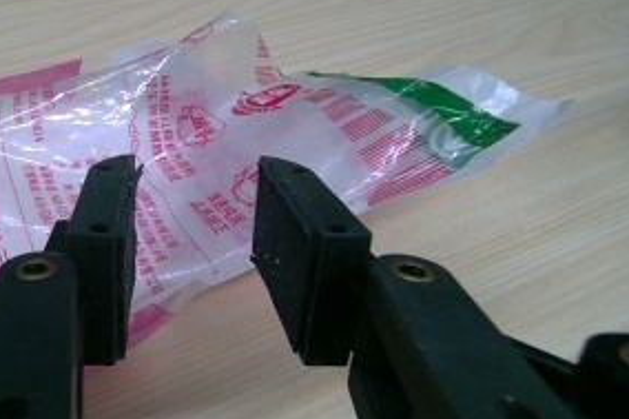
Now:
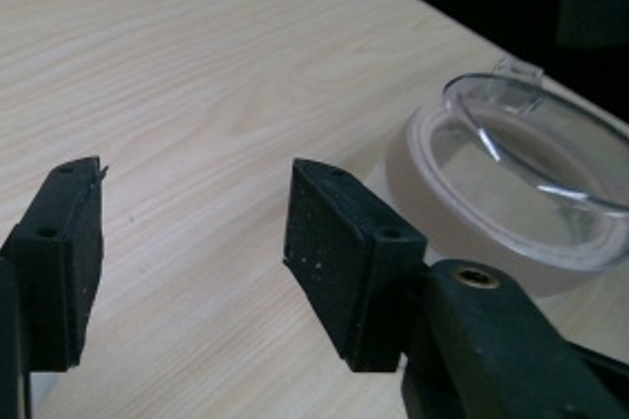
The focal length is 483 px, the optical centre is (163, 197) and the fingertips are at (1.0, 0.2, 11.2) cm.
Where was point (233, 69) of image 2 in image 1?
[538, 4]
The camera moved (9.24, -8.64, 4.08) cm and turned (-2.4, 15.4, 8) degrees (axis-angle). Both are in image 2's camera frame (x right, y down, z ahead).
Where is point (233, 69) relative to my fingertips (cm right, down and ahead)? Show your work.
Same point in image 1: (538, 4)
Lens distortion: small
Without the rotation = (538, 4) rotated by (2.4, -15.4, -8) degrees = (341, -27)
Shift in x = 341 - 233 = 108 px
Pixels from centre = 341 - 163 = 178 px
Depth = (focal length * move right - pixels from centre * move ahead) / shift = (483 * 9.24 - 178 * 4.08) / 108 = (4462.92 - 726.24) / 108 = 3736.68 / 108 = 34.6 cm
Right of the camera = (x - centre x) * depth / focal length = (233 - 163) * 34.6 / 483 = 5.0 cm
Down from the camera = (y - centre y) * depth / focal length = (69 - 197) * 34.6 / 483 = -9.2 cm
Offset = (right, down, depth) - fingertips = (5.0, -9.2, 34.6) - (1.0, 0.2, 11.2) = (4.0, -9.4, 23.4) cm
Between the fingers? no
